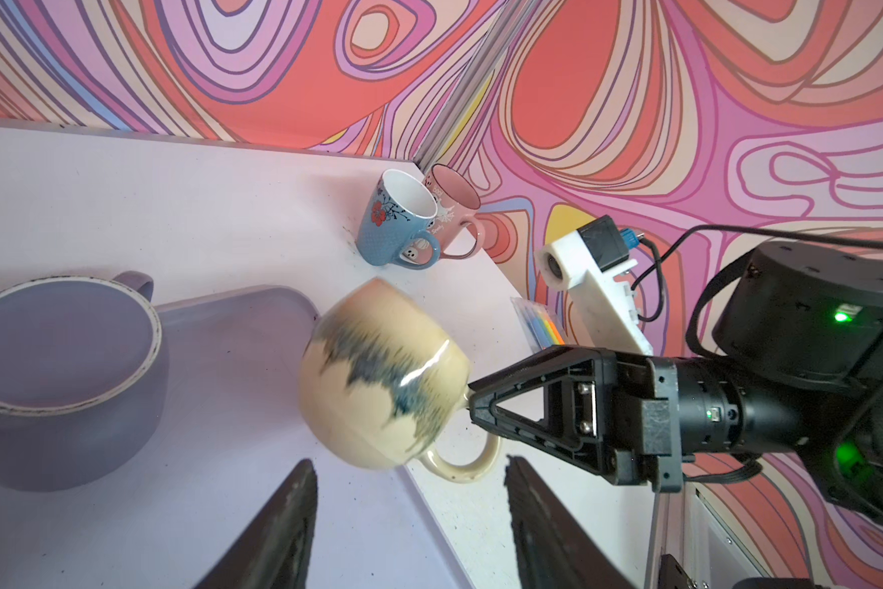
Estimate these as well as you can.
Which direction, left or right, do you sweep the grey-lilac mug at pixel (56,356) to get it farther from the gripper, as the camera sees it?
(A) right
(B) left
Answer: B
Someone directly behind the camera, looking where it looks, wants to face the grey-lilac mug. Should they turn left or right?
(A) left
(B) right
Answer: A
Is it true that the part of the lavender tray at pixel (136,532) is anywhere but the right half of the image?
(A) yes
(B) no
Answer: A
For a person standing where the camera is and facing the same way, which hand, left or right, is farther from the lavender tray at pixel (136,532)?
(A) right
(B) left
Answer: A
